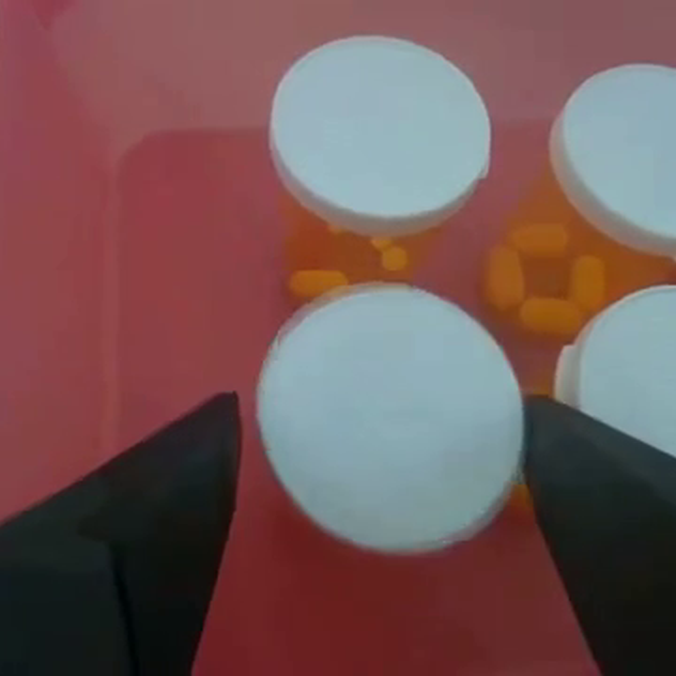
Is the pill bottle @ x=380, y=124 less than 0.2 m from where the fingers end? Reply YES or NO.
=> YES
